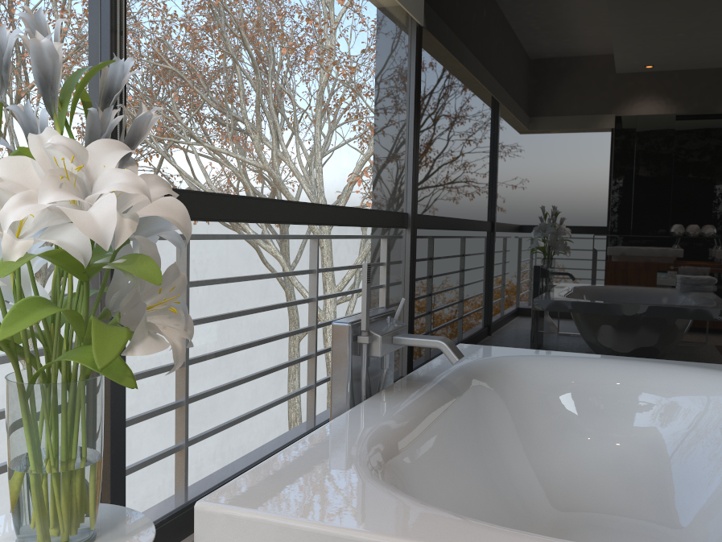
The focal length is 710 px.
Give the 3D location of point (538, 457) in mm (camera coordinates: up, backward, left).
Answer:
(-665, -2536, -633)

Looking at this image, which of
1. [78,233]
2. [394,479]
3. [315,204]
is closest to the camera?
[78,233]

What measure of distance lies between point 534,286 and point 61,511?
334cm

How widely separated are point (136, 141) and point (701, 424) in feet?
7.15

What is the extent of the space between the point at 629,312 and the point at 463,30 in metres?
1.85

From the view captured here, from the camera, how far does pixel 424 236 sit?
428 cm

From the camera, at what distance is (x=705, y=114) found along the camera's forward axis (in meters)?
3.71

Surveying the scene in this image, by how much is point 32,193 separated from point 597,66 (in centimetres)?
356

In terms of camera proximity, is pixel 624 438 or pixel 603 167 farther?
pixel 603 167

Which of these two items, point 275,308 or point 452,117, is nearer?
point 452,117

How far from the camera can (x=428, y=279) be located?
14.0ft

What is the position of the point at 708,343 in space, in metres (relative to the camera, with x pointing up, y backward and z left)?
(-0.38, -3.75, -1.82)

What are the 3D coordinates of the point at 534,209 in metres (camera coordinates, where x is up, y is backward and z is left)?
(0.34, -4.04, -0.98)

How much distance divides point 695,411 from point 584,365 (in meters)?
0.40

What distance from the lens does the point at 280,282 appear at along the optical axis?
684 inches

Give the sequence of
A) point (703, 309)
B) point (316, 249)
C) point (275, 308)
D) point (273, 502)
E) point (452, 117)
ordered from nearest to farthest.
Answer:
1. point (273, 502)
2. point (703, 309)
3. point (452, 117)
4. point (275, 308)
5. point (316, 249)

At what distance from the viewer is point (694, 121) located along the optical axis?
3.73 m

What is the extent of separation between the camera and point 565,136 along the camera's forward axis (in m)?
3.96

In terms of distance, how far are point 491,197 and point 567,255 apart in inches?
21.2

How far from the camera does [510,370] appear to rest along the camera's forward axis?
2.65 metres

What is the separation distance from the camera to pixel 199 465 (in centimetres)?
308

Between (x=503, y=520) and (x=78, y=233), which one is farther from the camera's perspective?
(x=503, y=520)

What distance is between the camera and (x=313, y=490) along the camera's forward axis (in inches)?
50.4
